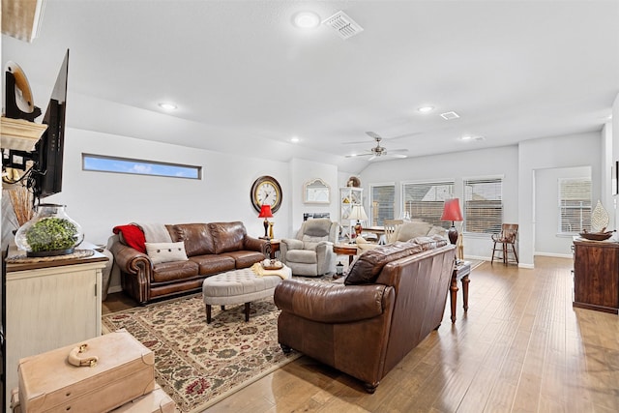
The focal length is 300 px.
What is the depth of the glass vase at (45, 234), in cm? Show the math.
Edges: (14, 235), (84, 235)
Physical size: about 38.6 cm
Size in pixels = 84 - 14 = 70 px
Distance from the camera = focal length * physical size / size in pixels = 300 * 38.6 / 70 = 165.4 cm
